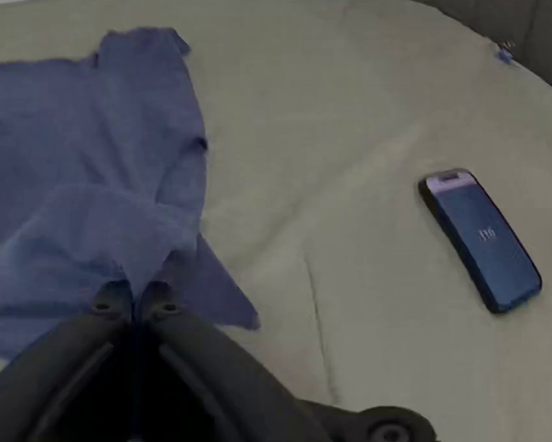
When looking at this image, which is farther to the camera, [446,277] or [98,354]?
[446,277]

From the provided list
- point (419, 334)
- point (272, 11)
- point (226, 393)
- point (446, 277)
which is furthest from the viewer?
point (272, 11)

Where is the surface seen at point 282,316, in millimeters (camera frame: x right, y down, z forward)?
(7, 64, 250)

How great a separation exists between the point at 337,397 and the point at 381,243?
0.422ft

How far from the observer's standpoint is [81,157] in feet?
1.004

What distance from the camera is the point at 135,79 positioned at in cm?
39.5

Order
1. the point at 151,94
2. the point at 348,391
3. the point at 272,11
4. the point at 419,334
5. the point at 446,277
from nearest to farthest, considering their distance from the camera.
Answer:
the point at 348,391, the point at 419,334, the point at 446,277, the point at 151,94, the point at 272,11

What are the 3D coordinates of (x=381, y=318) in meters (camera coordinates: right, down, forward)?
(0.077, 0.070, 0.260)

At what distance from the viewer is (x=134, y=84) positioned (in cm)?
39.0

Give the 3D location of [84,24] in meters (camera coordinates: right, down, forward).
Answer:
(-0.363, -0.386, 0.577)

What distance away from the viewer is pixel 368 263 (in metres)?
0.289

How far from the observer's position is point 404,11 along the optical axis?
27.86 inches

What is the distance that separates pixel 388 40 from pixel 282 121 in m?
0.336

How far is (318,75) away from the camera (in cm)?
47.8

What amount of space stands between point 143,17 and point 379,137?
20.96 inches

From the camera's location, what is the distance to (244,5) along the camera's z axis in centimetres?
69.7

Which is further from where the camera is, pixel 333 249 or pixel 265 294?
pixel 333 249

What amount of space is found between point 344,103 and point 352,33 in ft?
0.843

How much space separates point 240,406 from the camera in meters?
0.066

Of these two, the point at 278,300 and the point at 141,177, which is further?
the point at 141,177

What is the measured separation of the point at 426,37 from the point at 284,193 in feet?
1.617

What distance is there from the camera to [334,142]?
14.96 inches

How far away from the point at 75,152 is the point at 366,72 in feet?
1.318
